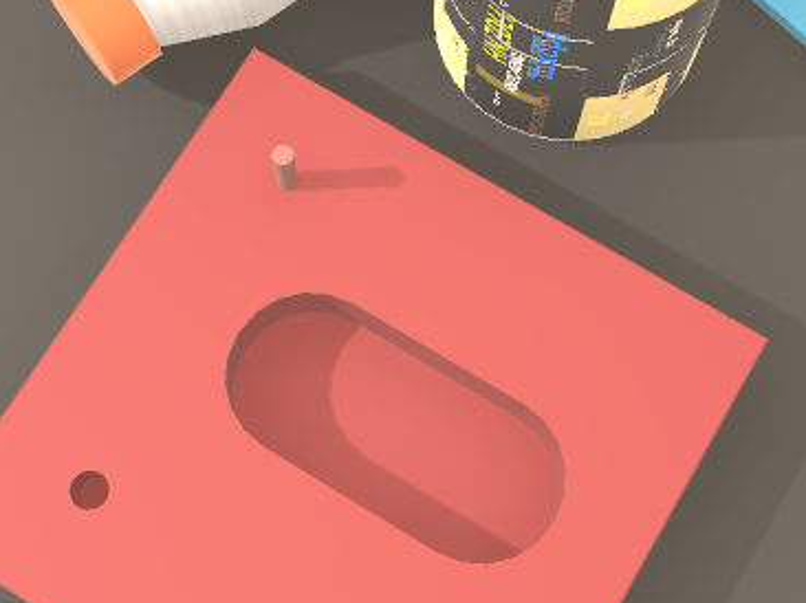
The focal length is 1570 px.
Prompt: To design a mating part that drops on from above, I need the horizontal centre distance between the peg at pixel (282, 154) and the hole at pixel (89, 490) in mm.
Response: Approximately 84 mm

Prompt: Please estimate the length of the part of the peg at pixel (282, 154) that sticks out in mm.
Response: Approximately 18 mm

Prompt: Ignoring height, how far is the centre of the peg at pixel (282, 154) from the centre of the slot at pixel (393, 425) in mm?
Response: Approximately 62 mm

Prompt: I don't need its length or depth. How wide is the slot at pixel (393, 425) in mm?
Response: Approximately 38 mm

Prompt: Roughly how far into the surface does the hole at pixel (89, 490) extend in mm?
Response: Approximately 10 mm

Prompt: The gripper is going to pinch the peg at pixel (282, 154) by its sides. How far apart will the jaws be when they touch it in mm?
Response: Approximately 5 mm

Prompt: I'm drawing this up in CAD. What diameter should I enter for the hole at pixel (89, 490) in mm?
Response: Approximately 9 mm

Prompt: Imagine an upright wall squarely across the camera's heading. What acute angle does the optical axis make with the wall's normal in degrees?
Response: Approximately 75 deg

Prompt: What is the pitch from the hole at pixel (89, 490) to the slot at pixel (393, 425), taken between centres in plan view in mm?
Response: Approximately 69 mm

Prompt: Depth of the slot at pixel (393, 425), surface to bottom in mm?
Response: Approximately 17 mm

